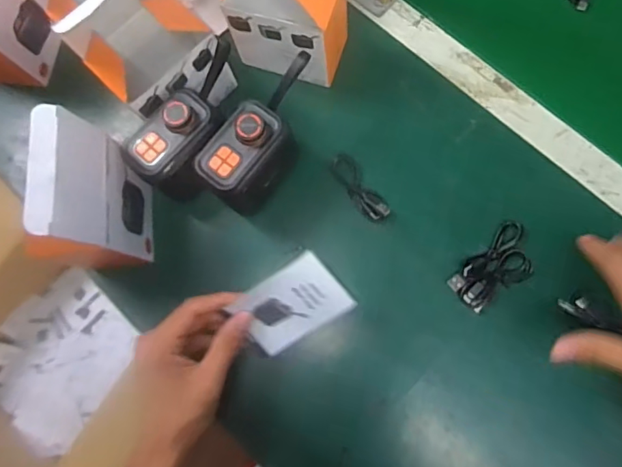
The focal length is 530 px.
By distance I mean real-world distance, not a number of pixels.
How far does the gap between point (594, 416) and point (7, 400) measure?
1.164 metres

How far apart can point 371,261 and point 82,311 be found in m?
0.859

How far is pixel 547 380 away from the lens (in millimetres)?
473

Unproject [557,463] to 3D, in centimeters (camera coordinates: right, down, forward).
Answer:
(20.8, 19.2, 46.6)

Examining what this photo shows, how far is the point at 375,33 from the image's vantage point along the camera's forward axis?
0.543 m

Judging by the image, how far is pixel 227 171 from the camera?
438mm

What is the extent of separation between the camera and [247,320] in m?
0.457

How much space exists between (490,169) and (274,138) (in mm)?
216

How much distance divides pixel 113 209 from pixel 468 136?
0.339 m

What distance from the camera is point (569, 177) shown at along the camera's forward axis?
50.4 cm

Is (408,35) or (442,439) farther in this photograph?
(408,35)

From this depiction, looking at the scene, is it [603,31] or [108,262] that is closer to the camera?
[108,262]

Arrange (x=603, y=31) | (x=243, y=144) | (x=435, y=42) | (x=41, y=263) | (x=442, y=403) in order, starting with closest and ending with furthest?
(x=243, y=144) → (x=442, y=403) → (x=435, y=42) → (x=603, y=31) → (x=41, y=263)

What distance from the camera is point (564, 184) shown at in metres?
0.501

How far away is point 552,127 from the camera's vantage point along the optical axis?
1.676 ft

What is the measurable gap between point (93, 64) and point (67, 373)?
2.948 ft

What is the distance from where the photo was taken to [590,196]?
496mm

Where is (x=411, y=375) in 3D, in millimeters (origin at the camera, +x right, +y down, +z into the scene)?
(91, 128, 494)

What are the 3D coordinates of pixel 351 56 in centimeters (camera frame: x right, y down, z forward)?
(4.3, -18.8, 54.2)

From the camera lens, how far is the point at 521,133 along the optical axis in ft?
1.690

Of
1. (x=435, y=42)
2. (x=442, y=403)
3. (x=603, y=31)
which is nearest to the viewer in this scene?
(x=442, y=403)

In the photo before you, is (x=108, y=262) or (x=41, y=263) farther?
(x=41, y=263)

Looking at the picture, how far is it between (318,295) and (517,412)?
7.89 inches
